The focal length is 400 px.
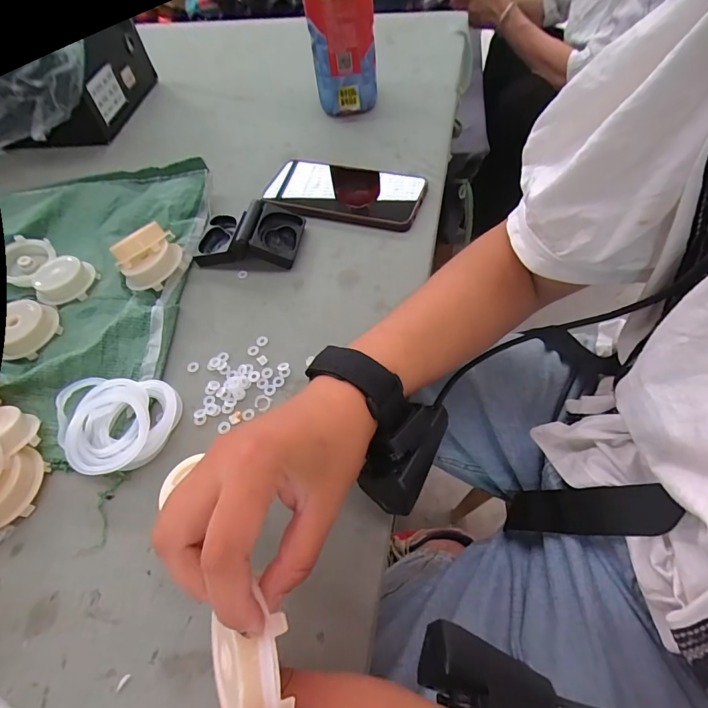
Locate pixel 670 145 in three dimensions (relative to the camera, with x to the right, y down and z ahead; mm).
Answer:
(148, -98, 186)

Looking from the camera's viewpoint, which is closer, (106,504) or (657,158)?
(657,158)

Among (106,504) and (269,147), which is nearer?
(106,504)

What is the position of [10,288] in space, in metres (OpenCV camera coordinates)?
(-0.330, -0.063, 0.384)

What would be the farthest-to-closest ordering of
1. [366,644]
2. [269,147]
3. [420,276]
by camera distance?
[269,147] → [420,276] → [366,644]

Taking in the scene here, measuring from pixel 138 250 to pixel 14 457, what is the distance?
19.0 centimetres

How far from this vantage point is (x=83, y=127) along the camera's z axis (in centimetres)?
51.4

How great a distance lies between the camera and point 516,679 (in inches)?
8.62

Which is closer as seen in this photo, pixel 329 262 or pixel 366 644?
pixel 366 644

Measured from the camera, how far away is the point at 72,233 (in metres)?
0.428

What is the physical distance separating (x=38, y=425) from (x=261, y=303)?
0.630 feet

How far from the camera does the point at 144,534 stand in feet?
0.835

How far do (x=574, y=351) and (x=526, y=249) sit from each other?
16.2cm

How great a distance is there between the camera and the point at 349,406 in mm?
209

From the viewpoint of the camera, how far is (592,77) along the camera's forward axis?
217mm

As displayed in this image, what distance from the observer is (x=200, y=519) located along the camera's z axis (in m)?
0.166

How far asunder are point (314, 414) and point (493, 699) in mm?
175

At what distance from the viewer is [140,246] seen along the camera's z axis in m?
0.362

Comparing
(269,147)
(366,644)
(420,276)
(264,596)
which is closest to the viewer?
(264,596)

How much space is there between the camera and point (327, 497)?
0.610ft

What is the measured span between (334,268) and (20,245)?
31.7 cm

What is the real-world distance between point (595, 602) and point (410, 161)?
0.445 metres

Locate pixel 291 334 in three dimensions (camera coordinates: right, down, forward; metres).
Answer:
(-0.053, -0.017, 0.338)
